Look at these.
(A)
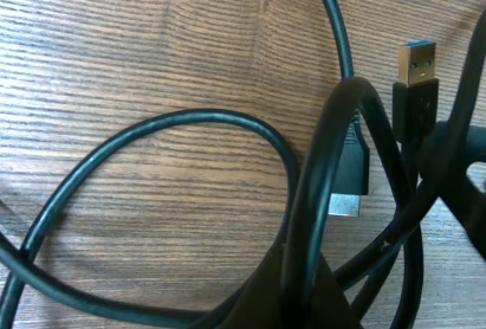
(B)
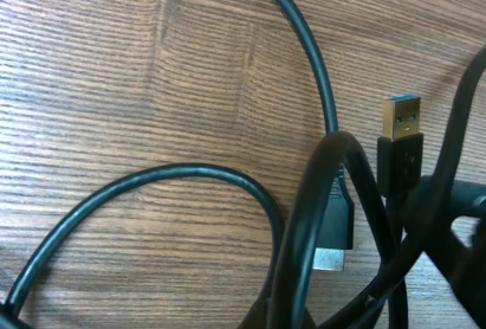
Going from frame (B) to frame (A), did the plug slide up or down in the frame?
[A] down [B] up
[B] up
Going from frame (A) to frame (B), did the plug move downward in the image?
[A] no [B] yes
[B] yes
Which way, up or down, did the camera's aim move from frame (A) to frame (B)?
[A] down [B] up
[B] up
